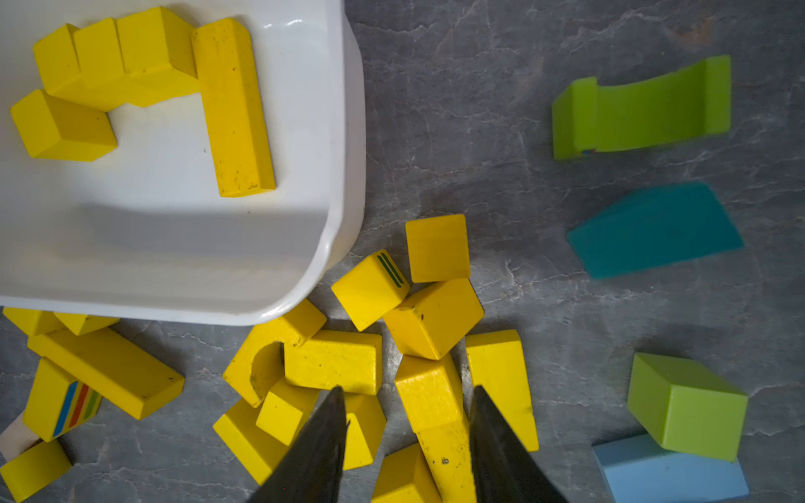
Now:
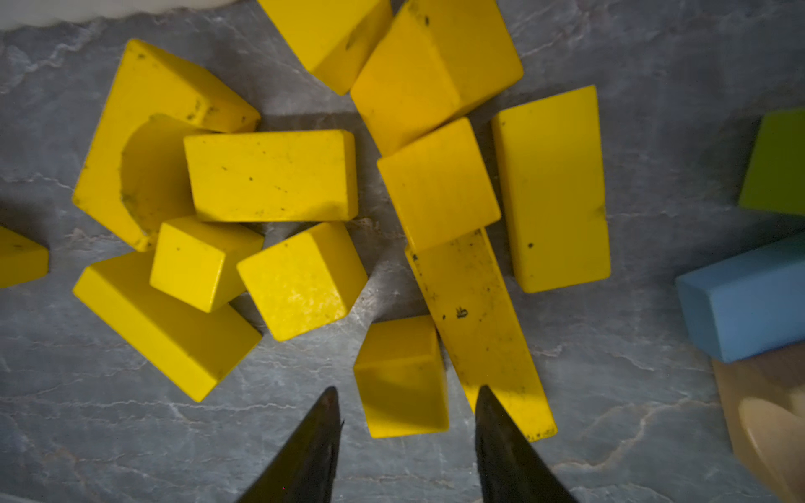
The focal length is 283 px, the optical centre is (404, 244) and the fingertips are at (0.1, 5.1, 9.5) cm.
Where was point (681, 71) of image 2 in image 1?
[580, 322]
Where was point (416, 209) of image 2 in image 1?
[415, 410]
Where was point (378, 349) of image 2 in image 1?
[390, 483]
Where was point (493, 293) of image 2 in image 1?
[465, 451]
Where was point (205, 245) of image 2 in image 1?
[292, 407]
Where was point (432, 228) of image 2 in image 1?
[424, 421]
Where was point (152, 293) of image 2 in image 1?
[256, 429]
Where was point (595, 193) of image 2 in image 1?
[523, 399]
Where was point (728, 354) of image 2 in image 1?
out of view
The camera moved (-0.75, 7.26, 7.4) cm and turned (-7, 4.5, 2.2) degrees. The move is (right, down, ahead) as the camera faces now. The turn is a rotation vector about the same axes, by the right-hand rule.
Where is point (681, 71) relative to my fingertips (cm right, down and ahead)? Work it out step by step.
In image 1: (580, 322)
Lens distortion: small, but non-square pixels can throw off triangulation
Depth by eye ≈ 9.7 cm
Right of the camera ≈ 9.5 cm
Down from the camera ≈ -5.5 cm
Offset = (right, down, depth) - fingertips = (9.5, -5.5, 9.7) - (0.1, 5.1, 9.5) = (9.4, -10.6, 0.2) cm
Between the fingers? no
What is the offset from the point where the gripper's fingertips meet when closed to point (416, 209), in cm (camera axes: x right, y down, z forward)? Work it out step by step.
In image 1: (415, 410)
Lens distortion: small, but non-square pixels can throw off triangulation
Depth by eye ≈ 8.6 cm
Right of the camera = (x - centre x) * depth / focal length = (416 - 404) * 8.6 / 283 = 0.4 cm
Down from the camera = (y - centre y) * depth / focal length = (209 - 244) * 8.6 / 283 = -1.1 cm
Offset = (right, down, depth) - fingertips = (0.4, -1.1, 8.6) - (0.1, 5.1, 9.5) = (0.3, -6.2, -0.9) cm
Between the fingers? no
